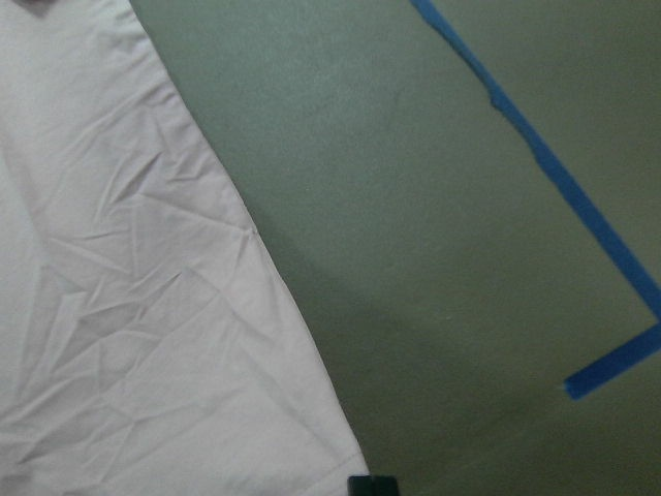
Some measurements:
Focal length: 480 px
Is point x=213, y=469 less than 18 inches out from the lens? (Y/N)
Y
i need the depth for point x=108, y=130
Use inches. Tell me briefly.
Seen from the camera, point x=108, y=130 lies at a depth of 11.5 inches.
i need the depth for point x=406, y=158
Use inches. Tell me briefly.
Point x=406, y=158 lies at roughly 10.3 inches from the camera.
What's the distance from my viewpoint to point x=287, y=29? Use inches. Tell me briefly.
Point x=287, y=29 has a depth from the camera of 11.6 inches.
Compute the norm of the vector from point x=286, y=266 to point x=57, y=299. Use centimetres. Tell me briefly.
The 3D distance between point x=286, y=266 and point x=57, y=299 comes to 13.1 centimetres.
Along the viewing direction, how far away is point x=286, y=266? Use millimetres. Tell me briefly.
The distance from the camera to point x=286, y=266 is 255 millimetres.
